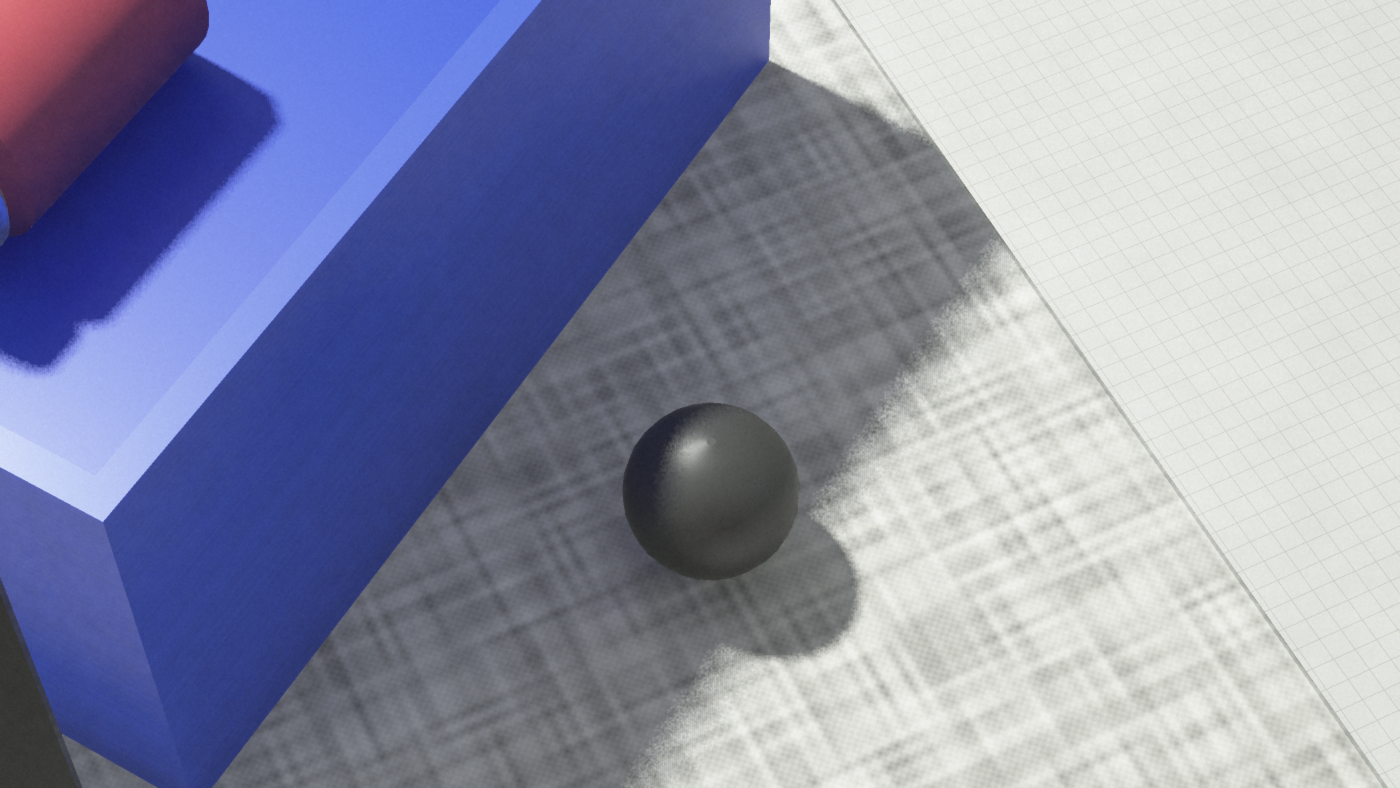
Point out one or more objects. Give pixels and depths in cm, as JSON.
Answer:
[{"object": "ball", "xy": [711, 491], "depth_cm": 63.7}]

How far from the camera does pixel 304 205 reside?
0.730 m

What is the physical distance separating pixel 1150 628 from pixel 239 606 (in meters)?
0.211

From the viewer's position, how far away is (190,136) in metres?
0.743

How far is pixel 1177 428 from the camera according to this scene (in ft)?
4.705

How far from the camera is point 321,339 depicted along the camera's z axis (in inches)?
23.10

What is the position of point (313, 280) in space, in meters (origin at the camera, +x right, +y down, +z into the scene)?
(-0.078, -0.023, 0.572)

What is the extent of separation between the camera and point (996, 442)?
69.1 centimetres

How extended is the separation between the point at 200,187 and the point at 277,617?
0.151 meters

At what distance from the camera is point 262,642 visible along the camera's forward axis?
2.057 ft

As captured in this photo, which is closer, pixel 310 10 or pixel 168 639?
pixel 168 639

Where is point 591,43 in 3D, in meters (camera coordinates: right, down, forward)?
(-0.025, -0.080, 0.648)

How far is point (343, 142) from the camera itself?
74.2 centimetres

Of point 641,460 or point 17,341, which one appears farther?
point 17,341

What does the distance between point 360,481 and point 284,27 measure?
0.179 meters

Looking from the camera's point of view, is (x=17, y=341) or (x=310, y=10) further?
(x=310, y=10)

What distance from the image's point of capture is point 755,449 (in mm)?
643

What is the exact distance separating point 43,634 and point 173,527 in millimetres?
57
